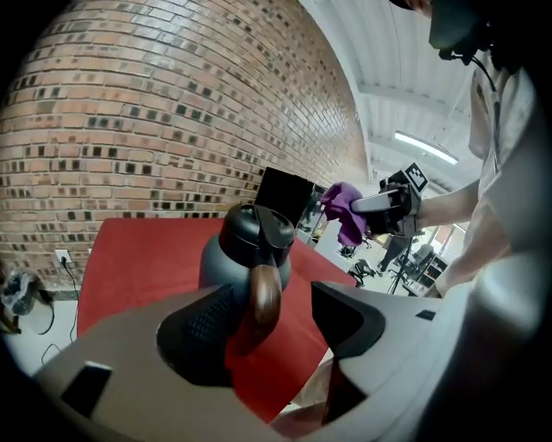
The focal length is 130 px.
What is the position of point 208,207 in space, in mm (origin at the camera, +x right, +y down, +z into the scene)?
(-400, -56, 768)

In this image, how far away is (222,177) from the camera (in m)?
0.739

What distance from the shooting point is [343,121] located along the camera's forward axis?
1.357 metres

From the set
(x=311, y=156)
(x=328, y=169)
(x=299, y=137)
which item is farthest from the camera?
(x=328, y=169)

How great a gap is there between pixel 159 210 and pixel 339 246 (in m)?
1.870

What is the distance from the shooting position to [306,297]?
329mm

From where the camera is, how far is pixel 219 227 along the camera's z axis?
506 millimetres

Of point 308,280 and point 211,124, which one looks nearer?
point 308,280

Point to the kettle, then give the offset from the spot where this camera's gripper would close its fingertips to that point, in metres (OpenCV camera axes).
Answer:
(232, 251), offset (-0.045, -0.021, 0.005)

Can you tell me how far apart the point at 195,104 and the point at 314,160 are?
3.957ft

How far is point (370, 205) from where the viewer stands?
205 mm

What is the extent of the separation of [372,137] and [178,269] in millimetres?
4236

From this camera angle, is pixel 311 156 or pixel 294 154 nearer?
pixel 294 154

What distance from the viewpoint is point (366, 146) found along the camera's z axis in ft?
8.516

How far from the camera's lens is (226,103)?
1.727ft

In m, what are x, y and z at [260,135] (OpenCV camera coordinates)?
(-0.077, -0.525, 0.765)

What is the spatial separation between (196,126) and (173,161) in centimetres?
20.0

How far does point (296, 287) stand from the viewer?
353 mm
